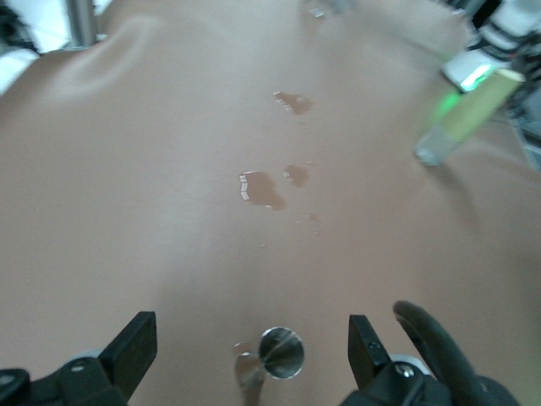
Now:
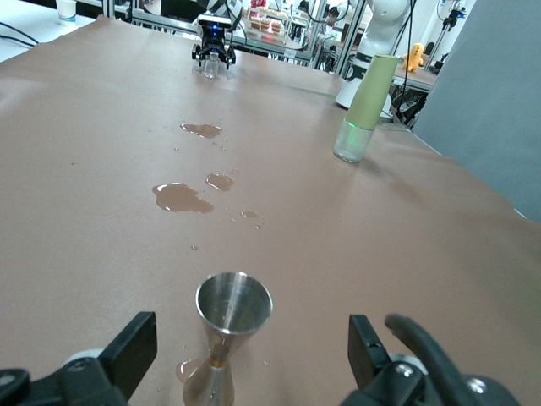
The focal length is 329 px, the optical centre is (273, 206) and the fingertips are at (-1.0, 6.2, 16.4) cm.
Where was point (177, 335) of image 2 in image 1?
[235, 321]
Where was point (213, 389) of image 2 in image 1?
[250, 380]
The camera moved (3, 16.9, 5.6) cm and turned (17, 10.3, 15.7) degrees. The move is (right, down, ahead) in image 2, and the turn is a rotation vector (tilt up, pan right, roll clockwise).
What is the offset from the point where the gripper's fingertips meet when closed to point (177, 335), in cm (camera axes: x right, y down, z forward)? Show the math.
Same point in image 1: (235, 321)
Lens distortion: small
Corrected for the turn = (235, 321) rotated by (-17, -10.3, -15.7) degrees = (217, 470)
Disparity in y = 470 − 335 = 135 px
Pixels from centre = 470 − 206 = 264 px
Depth = (focal length × move down − pixels from centre × move ahead) ÷ disparity = (329 × 16.9 − 264 × 5.6) ÷ 135 = (5560.1 − 1478.4) ÷ 135 = 4081.7 ÷ 135 = 30.2 cm
Right of the camera = (x − centre x) × depth ÷ focal length = (177 − 273) × 30.2 ÷ 329 = -8.8 cm
Down from the camera = (y − centre y) × depth ÷ focal length = (335 − 206) × 30.2 ÷ 329 = 11.8 cm
From the fingertips = (right, down, depth) − fingertips = (-8.8, 11.8, 30.2) − (-1.0, 6.2, 16.4) = (-7.8, 5.6, 13.8) cm
Between the fingers? no
